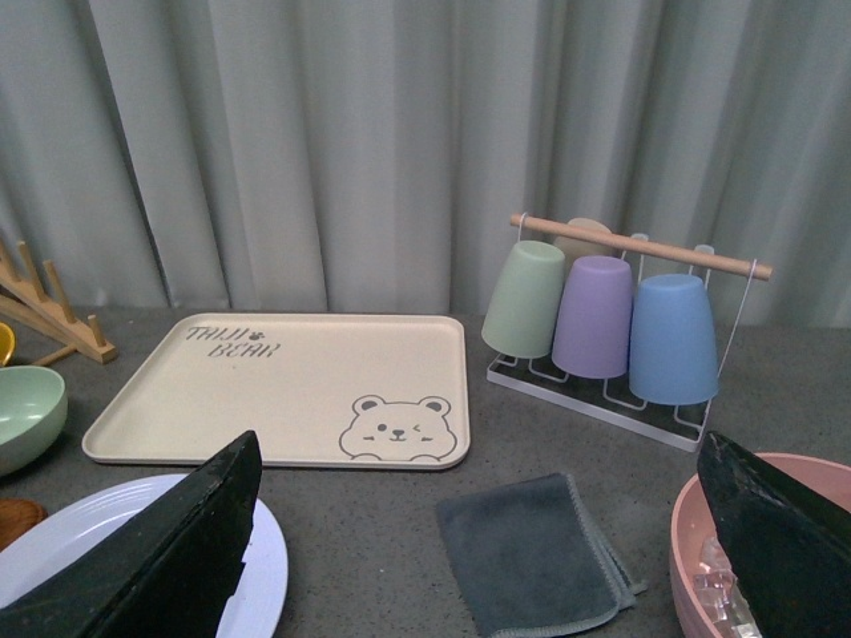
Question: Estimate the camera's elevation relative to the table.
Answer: The camera is at 361 millimeters.

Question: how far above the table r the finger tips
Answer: The drop is 292 millimeters.

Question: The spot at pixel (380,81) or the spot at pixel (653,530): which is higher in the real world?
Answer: It's the spot at pixel (380,81).

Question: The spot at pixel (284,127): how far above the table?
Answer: It's 257 millimeters up.

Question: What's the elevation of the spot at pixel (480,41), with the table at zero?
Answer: Its height is 345 millimeters.

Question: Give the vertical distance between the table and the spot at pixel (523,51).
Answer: Its height is 335 millimeters.

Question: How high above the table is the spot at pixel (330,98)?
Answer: Its height is 288 millimeters.

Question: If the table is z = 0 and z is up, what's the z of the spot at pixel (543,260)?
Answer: It's 159 millimeters up.

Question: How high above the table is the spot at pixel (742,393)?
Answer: Its height is 0 millimeters.

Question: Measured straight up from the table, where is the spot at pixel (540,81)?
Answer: It's 304 millimeters up.

